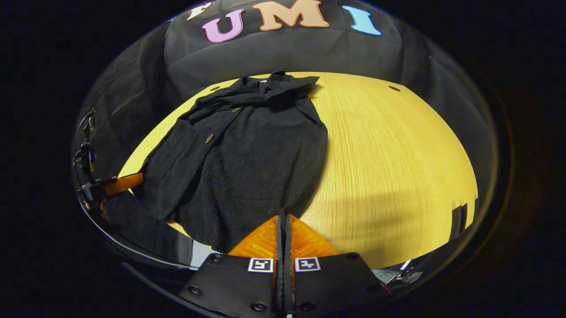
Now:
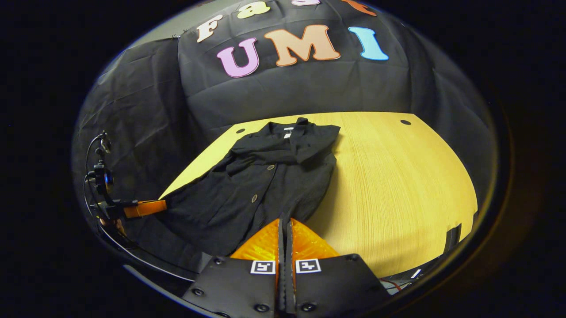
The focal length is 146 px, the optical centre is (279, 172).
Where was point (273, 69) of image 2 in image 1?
[256, 33]
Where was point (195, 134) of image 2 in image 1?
[171, 99]
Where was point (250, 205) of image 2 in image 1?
[203, 148]
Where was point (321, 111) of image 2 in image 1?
[303, 70]
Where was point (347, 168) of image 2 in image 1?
[322, 112]
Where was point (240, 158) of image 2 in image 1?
[206, 107]
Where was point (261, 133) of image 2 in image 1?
[234, 86]
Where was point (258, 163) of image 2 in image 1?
[224, 109]
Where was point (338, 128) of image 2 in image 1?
[316, 77]
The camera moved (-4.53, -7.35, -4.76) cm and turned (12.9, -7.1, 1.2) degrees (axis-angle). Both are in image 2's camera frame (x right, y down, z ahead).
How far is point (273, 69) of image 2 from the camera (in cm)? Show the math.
In image 1: (256, 33)
Lens distortion: too large to triangulate
Depth ≈ 65.7 cm
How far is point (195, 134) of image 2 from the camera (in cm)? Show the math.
In image 1: (171, 99)
Lens distortion: too large to triangulate
Depth ≈ 112.9 cm
